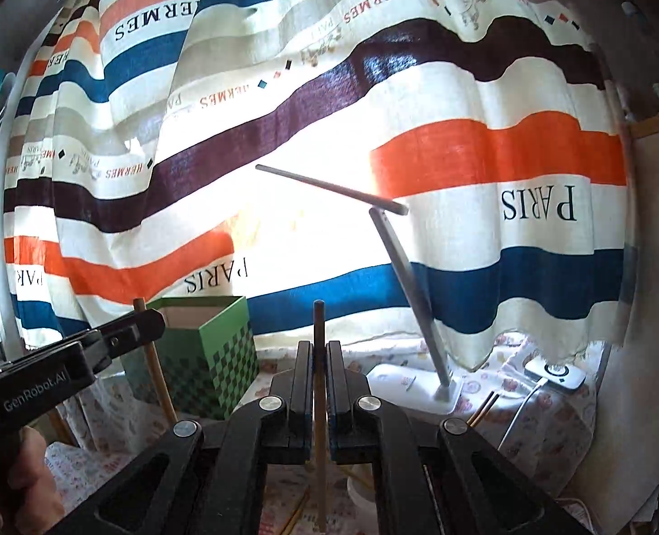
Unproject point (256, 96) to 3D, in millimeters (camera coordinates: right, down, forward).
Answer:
(-107, -262, 356)

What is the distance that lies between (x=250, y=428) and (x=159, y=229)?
14.06 inches

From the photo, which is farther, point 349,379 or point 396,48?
point 396,48

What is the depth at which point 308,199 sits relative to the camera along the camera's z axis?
36.9cm

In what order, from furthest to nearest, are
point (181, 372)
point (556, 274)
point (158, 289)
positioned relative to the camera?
1. point (158, 289)
2. point (181, 372)
3. point (556, 274)

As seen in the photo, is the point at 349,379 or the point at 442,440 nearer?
the point at 442,440

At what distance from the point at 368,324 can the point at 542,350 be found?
242mm

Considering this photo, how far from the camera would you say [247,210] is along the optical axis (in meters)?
0.41

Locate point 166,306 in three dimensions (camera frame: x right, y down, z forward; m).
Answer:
(-0.284, 0.067, 0.424)

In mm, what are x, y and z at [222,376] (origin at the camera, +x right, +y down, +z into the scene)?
(-131, 133, 305)

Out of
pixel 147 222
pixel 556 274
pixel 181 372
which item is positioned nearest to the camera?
pixel 556 274

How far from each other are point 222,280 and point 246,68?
1.129ft

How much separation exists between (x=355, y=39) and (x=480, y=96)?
0.16m

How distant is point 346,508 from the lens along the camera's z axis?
27.5 cm

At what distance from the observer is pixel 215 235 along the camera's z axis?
398mm

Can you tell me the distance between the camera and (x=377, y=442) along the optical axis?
0.06 meters

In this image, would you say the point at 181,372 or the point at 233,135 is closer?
the point at 181,372

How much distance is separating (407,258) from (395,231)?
1.36 inches

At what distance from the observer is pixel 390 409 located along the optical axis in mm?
73

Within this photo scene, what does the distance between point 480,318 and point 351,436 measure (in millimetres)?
227

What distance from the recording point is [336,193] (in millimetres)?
349

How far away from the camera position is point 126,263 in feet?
1.16

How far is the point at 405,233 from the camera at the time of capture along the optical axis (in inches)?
12.04
